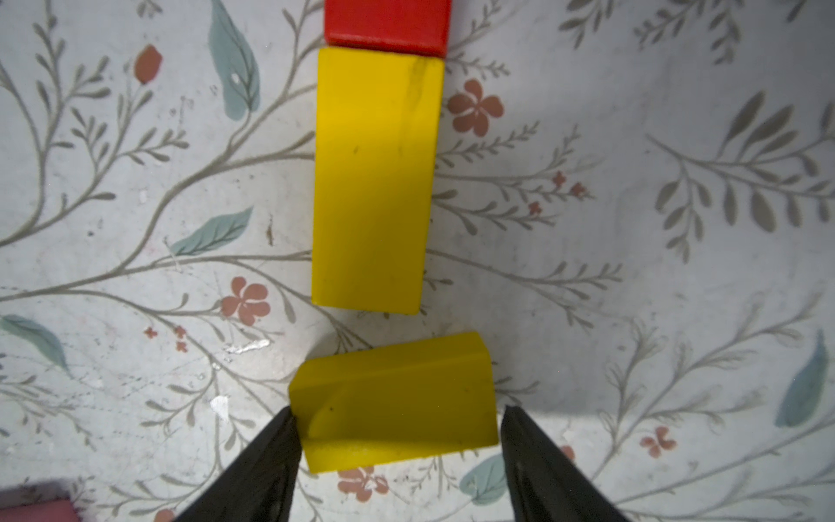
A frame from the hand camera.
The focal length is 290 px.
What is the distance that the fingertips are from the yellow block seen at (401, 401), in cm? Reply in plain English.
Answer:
1.6 centimetres, roughly.
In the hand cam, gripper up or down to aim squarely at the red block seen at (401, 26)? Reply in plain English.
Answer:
I'd say up.
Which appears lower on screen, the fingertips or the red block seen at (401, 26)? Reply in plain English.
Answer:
The fingertips are lower in the photo.
